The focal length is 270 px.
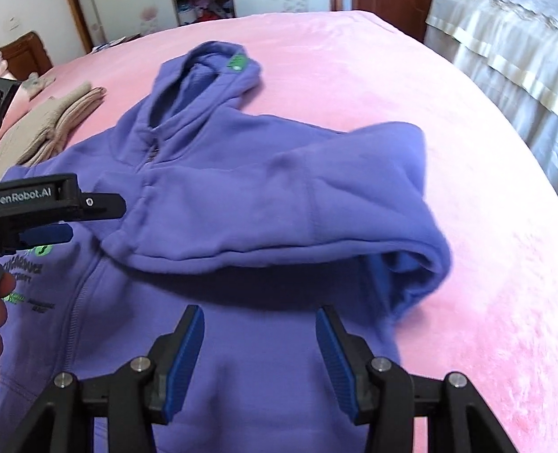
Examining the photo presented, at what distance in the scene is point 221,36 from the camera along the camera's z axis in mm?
729

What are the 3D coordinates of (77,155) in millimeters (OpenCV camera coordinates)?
(-279, -105, 297)

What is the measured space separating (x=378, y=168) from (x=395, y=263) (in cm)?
6.3

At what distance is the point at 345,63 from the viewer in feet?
1.475

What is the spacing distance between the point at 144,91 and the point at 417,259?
573 millimetres

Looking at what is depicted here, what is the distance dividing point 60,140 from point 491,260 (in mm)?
658

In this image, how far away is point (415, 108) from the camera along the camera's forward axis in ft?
1.085

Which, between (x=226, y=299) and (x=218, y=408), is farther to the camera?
(x=226, y=299)

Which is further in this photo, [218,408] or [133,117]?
[133,117]

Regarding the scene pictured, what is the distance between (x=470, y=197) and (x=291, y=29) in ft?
2.574

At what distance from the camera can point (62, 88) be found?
2.459 ft

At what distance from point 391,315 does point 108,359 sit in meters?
0.200

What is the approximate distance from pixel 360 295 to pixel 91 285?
21.6 cm

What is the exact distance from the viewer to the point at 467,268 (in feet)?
0.607

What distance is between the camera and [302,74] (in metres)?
0.420

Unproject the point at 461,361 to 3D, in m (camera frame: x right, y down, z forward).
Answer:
(0.131, 0.092, 0.142)

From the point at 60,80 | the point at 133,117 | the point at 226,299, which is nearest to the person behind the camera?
the point at 226,299

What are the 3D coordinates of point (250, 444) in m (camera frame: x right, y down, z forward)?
(-0.014, 0.124, 0.118)

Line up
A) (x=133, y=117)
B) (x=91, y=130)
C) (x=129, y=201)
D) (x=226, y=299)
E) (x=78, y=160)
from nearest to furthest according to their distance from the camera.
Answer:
(x=226, y=299) < (x=129, y=201) < (x=78, y=160) < (x=133, y=117) < (x=91, y=130)

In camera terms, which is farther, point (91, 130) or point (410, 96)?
point (91, 130)

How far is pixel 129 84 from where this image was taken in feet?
1.736

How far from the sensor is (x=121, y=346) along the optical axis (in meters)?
0.157

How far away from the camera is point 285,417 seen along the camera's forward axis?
0.421 ft
